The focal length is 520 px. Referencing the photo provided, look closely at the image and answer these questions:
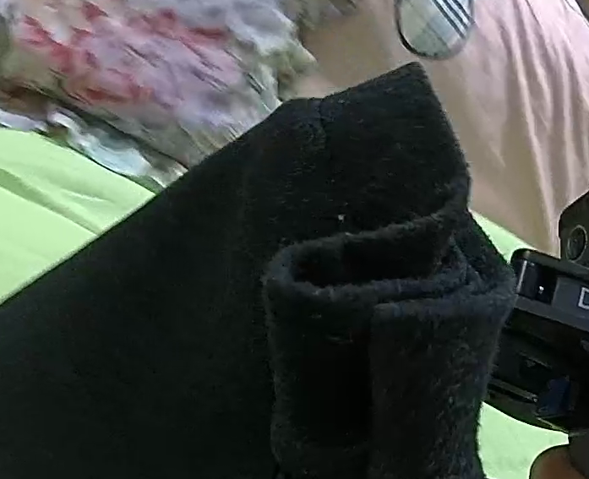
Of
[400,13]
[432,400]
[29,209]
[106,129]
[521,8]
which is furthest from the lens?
[521,8]

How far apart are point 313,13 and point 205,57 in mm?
134

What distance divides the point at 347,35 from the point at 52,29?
30.0 cm

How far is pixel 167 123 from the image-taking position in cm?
41.8

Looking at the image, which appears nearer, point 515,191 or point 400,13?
point 400,13

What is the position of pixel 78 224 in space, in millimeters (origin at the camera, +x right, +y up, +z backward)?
(-155, 14, -352)

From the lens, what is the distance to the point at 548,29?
610mm

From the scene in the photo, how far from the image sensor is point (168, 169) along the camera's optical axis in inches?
16.86

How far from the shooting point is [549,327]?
0.442 feet

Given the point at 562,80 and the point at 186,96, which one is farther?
the point at 562,80

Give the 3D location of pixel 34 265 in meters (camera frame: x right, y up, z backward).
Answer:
(-0.165, -0.012, -0.301)

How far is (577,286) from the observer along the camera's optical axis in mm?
132

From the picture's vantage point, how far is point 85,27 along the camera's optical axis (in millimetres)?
371

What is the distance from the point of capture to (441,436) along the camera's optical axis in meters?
0.078

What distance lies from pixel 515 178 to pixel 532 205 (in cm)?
5.7

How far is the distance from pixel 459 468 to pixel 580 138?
0.730 m

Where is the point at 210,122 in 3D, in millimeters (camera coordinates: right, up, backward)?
(-72, 99, -434)

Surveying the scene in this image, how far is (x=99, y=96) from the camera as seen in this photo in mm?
390

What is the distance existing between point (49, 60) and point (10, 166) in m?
0.093

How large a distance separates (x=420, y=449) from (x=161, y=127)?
0.386 metres

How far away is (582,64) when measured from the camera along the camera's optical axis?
638 millimetres

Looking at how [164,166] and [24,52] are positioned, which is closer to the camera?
[24,52]

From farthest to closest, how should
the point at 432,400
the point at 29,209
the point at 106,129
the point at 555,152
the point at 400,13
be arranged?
the point at 555,152, the point at 400,13, the point at 106,129, the point at 29,209, the point at 432,400
